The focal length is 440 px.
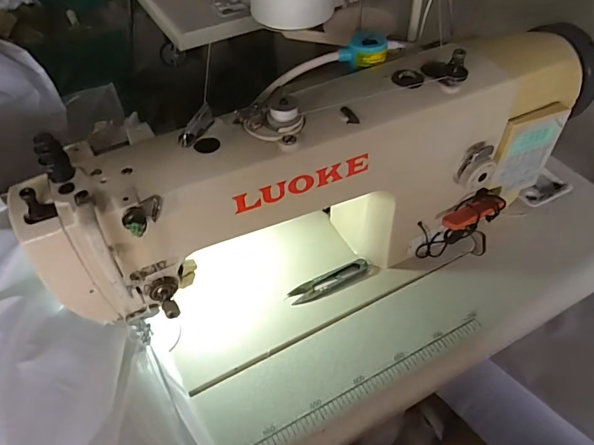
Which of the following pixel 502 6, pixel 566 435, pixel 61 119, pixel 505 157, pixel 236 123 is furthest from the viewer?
pixel 61 119

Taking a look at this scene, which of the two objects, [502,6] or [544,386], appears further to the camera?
[502,6]

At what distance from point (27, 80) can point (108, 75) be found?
4.298 feet

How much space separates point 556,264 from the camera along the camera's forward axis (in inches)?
21.27

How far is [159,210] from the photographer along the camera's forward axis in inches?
13.05

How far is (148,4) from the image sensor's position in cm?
119.7

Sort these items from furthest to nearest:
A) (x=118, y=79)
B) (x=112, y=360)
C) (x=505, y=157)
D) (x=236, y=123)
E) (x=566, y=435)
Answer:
(x=118, y=79) → (x=566, y=435) → (x=505, y=157) → (x=112, y=360) → (x=236, y=123)

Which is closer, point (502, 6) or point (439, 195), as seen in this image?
point (439, 195)

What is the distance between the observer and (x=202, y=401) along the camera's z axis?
434 mm

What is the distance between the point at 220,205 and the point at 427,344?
0.28m

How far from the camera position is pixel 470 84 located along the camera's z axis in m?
0.41

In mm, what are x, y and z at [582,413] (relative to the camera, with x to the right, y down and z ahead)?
(345, 231, 525)

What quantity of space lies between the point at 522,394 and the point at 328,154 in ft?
1.54

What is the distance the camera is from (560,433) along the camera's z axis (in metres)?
0.56

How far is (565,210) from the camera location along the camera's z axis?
23.50 inches

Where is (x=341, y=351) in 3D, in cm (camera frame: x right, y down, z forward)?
(4.8, 13.8, 46.8)

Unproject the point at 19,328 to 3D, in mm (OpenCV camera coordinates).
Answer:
(-269, 103, 430)

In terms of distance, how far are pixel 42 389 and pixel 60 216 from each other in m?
0.19

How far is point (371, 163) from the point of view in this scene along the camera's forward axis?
402 mm

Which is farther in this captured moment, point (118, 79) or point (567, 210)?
point (118, 79)

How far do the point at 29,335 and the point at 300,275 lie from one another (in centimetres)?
28.8

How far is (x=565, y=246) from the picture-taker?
0.56 m

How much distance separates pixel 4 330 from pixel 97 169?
0.21 metres
